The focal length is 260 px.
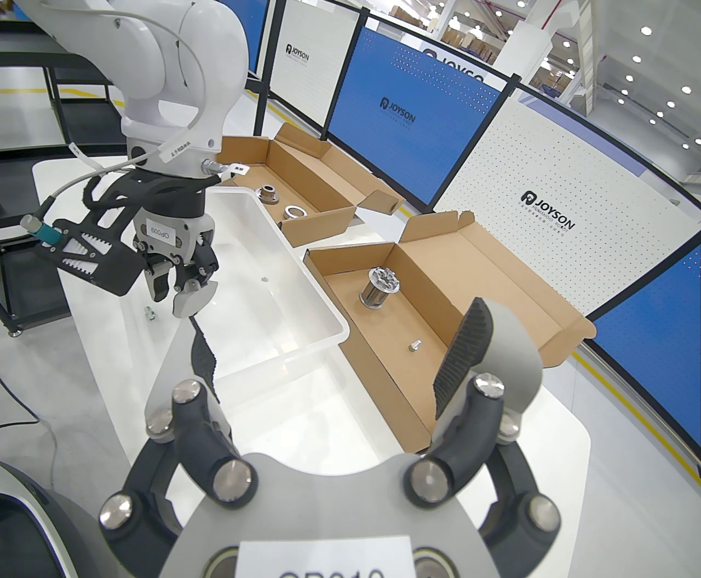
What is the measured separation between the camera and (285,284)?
16.31 inches

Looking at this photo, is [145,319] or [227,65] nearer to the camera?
[227,65]

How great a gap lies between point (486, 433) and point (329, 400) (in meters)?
0.287

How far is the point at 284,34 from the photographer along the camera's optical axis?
2.762 meters

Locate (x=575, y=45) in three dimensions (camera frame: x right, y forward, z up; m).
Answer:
(3.683, 3.733, 3.836)

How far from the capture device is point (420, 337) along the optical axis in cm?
46.2

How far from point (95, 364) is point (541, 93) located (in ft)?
7.676

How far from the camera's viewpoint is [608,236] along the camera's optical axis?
4.940 feet

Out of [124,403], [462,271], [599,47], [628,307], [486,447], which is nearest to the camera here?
[486,447]

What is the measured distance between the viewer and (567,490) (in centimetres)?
37.5

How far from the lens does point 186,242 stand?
0.263m

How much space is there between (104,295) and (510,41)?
5.720 m

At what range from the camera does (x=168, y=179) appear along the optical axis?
0.215 meters

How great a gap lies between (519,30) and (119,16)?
18.621 feet

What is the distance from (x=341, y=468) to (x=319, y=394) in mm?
80

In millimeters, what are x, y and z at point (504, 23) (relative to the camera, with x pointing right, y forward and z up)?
(2612, 3940, 4275)

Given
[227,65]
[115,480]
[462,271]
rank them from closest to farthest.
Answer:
[227,65], [462,271], [115,480]

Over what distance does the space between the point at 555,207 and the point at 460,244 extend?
62.50 inches

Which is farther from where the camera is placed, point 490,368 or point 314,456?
point 314,456

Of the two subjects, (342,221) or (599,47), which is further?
(599,47)

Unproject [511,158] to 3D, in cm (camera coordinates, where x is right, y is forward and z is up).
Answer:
(112.7, 175.1, 85.8)

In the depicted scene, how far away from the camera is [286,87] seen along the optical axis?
2962 millimetres

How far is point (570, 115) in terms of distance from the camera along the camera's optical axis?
1.506 metres
